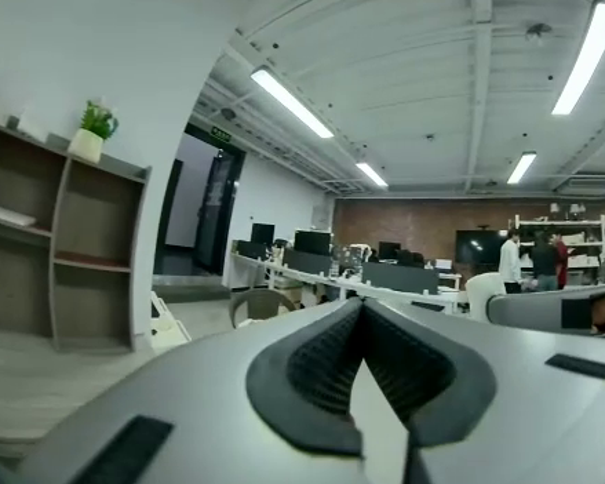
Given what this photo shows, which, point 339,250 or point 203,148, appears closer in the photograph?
point 339,250

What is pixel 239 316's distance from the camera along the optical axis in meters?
2.933

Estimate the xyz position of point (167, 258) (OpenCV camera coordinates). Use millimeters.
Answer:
(-2361, 351, 3571)

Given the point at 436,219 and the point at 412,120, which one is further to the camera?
the point at 436,219

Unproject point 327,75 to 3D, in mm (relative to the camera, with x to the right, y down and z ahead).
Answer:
(172, -1709, 1721)

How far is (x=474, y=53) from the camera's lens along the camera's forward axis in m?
0.875

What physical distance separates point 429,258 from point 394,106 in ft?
11.271

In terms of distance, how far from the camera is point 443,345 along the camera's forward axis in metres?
0.056

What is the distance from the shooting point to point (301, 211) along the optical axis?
16.534 feet

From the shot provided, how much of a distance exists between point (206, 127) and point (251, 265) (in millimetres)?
2587

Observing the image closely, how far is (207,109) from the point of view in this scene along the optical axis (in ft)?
8.977

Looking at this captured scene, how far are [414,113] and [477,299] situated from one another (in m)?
2.719

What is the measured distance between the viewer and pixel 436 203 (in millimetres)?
3964

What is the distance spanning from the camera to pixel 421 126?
2160 mm

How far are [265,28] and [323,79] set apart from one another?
79.8cm

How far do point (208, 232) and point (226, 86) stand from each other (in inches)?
98.09

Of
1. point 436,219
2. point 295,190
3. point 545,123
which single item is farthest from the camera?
point 295,190

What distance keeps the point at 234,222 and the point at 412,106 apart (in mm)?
3428

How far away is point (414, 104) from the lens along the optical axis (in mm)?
1795

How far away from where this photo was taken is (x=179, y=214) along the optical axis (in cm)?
366.4

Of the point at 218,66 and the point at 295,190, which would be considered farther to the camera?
the point at 295,190

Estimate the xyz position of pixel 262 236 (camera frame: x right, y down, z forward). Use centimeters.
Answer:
(-64.5, -8.2, 345.8)

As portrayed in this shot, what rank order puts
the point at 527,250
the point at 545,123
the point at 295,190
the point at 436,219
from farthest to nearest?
the point at 295,190, the point at 436,219, the point at 527,250, the point at 545,123
